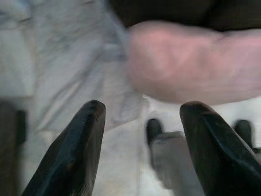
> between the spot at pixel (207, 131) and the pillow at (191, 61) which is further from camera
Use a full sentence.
When the spot at pixel (207, 131) and the pillow at (191, 61) are compared by camera distance, the farther is the pillow at (191, 61).
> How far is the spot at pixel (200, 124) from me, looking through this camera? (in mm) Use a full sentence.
The distance between the lens and the spot at pixel (200, 124) is 75 millimeters.
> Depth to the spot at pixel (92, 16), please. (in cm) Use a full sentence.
In camera coordinates, the spot at pixel (92, 16) has a depth of 78.6 centimeters.
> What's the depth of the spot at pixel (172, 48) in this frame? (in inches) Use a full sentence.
The spot at pixel (172, 48) sits 12.4 inches from the camera.
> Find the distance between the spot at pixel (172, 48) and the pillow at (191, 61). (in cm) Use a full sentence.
The distance of the spot at pixel (172, 48) from the pillow at (191, 61) is about 4.6 centimeters.
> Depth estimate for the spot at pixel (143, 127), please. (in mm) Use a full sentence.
Looking through the camera, the spot at pixel (143, 127) is about 643 millimeters away.
